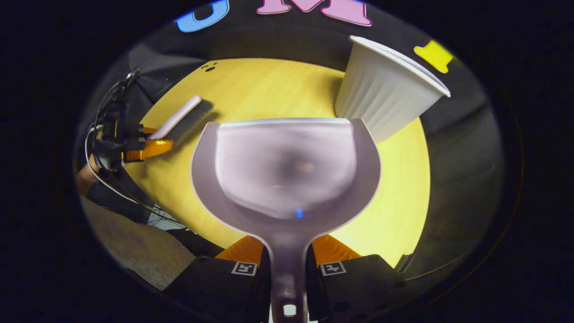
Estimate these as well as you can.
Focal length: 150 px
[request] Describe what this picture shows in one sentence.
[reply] A gripper holds a pale dustpan over a yellow tabletop with a ribbed white bin on it, while another gripper holds a pale stick-like object at the left.
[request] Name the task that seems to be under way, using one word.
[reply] Cleaning
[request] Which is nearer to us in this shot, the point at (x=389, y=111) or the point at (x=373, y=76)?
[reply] point at (x=373, y=76)
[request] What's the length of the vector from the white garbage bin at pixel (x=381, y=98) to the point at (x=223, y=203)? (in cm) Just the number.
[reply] 30.7
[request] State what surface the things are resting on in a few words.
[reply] A yellow, wood-like tabletop
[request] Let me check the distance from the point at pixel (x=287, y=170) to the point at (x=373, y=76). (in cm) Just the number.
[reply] 23.1
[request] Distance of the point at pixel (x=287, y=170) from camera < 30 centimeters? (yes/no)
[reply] yes
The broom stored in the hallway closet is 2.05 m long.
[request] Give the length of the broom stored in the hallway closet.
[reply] The broom in the hallway closet is 2.05 m long.
